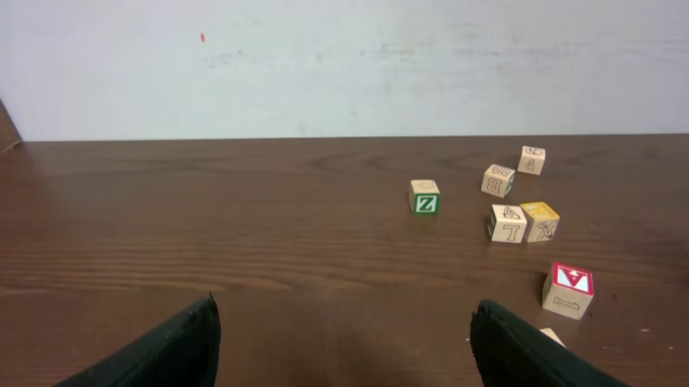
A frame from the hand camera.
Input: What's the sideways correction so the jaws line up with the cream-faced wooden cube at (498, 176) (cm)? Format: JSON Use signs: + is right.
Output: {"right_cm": 18.8}
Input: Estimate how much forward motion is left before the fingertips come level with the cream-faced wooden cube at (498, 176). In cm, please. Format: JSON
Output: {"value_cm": 32.8}
